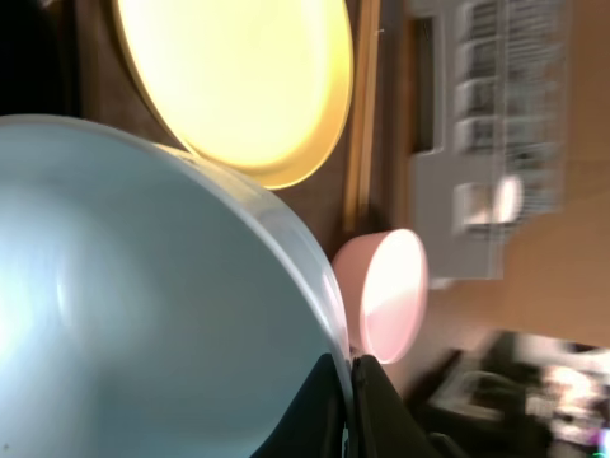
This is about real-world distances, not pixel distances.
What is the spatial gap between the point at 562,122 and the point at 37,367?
3.260 ft

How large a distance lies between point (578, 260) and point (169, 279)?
97.9 cm

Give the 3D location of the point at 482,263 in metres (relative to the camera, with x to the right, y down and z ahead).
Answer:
(0.201, 0.040, 0.450)

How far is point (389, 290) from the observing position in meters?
0.412

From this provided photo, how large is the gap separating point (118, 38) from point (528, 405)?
0.548 m

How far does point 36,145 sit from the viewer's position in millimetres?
106

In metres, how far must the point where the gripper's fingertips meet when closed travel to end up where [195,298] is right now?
0.065

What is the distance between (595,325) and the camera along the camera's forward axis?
33.98 inches

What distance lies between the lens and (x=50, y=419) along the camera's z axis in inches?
5.19

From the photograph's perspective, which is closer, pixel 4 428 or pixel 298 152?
pixel 4 428

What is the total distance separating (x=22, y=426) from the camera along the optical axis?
12.8 centimetres

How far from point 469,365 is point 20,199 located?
2.485 ft

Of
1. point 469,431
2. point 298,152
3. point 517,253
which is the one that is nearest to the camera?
point 298,152

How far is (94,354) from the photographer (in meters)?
0.143

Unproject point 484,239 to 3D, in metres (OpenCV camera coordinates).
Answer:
(0.202, 0.012, 0.445)

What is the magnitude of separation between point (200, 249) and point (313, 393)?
7.4 cm

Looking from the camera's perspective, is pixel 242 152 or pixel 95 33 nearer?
pixel 95 33

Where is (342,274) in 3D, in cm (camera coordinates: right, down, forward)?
(3.2, 3.7, 34.1)

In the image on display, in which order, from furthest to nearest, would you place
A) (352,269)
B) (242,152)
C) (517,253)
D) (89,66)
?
(517,253)
(352,269)
(242,152)
(89,66)

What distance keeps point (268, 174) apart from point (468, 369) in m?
0.582

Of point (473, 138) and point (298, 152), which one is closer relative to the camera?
point (298, 152)

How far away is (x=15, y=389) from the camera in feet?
0.424

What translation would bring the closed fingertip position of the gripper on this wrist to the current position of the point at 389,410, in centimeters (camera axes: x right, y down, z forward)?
(0.6, -0.4, -2.7)

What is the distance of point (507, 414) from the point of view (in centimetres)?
46.8

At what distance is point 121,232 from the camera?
13.6 centimetres

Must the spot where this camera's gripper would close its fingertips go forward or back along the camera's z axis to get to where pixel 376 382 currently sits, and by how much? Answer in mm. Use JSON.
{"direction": "back", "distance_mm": 17}

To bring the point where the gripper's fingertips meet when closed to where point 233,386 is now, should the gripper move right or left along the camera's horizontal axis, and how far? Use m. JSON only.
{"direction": "left", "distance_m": 0.032}
